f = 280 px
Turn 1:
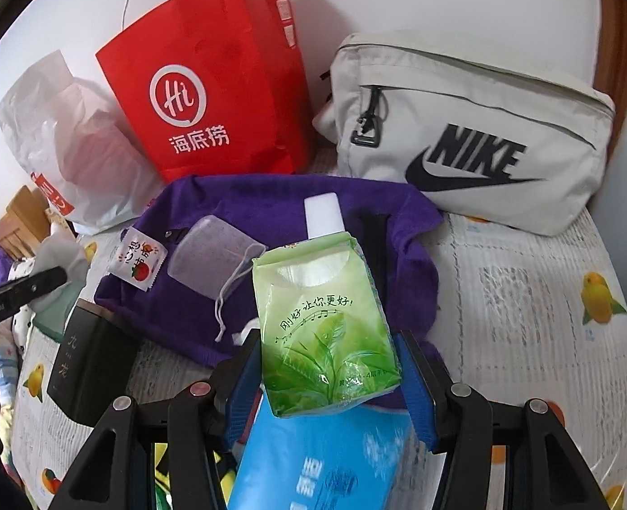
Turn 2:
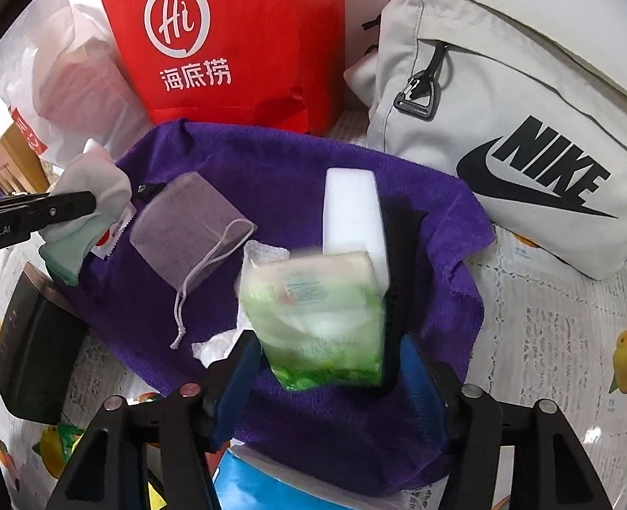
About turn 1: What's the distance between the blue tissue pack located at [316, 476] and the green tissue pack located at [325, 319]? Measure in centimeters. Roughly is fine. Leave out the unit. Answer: 9
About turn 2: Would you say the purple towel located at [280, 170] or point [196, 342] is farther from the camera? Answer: purple towel located at [280, 170]
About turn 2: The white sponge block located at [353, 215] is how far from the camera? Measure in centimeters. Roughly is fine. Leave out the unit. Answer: 15
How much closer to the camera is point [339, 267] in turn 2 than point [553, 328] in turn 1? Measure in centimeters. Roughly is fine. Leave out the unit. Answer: 7
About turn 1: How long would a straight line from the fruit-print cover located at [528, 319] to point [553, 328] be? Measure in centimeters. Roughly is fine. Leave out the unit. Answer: 3
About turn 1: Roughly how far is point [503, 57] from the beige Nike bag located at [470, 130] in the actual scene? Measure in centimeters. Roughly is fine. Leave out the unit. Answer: 9
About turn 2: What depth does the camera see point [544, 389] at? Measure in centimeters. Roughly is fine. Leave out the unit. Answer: 13
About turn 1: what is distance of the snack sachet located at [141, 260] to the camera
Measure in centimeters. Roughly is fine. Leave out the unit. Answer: 29
